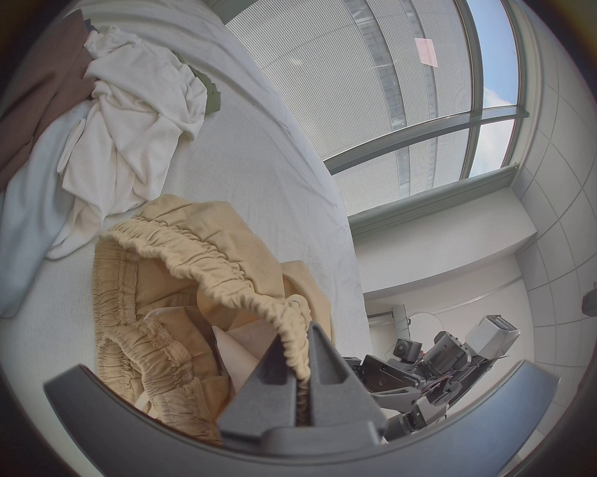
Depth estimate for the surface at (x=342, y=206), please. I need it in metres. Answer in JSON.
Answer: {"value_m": 1.32}
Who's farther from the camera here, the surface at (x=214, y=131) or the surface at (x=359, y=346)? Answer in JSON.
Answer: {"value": "surface at (x=359, y=346)"}
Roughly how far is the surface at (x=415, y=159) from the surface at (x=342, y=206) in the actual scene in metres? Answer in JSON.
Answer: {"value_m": 0.90}
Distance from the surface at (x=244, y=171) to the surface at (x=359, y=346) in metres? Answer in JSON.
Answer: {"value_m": 0.82}
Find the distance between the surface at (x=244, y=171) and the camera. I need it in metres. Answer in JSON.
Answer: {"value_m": 0.29}
